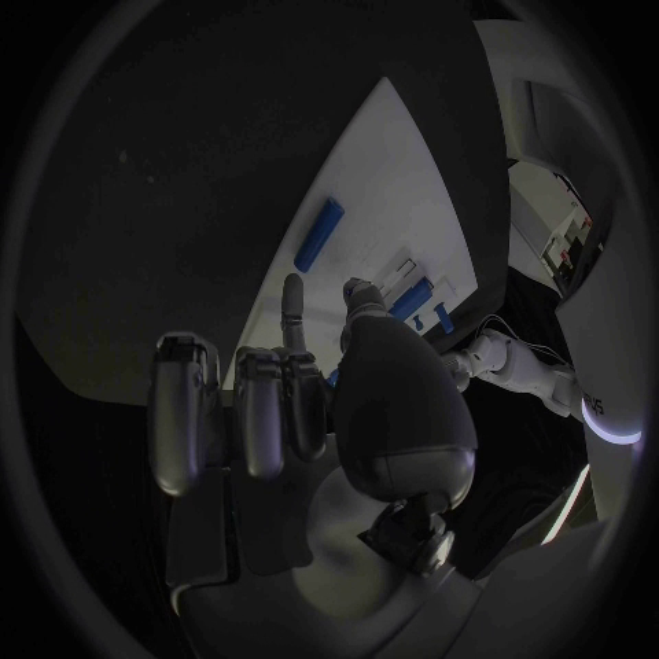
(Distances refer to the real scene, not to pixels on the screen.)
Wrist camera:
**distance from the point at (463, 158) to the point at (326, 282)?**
About 0.165 metres.

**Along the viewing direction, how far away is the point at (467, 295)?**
About 0.324 metres.

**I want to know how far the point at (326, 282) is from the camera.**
About 0.182 metres.

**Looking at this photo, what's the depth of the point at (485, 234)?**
About 0.195 metres.

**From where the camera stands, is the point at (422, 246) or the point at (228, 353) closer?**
The point at (422, 246).

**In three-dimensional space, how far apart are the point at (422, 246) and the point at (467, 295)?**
About 0.243 metres.

